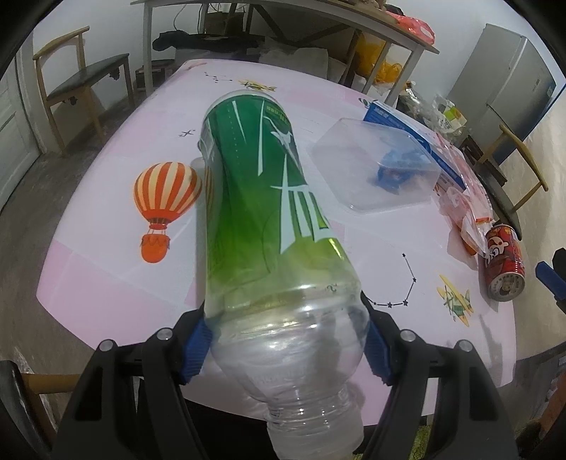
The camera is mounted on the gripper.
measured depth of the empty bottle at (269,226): 8 cm.
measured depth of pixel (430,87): 130 cm.
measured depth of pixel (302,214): 9 cm.
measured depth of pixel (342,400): 7 cm.
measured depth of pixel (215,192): 10 cm.
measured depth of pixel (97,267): 11 cm.
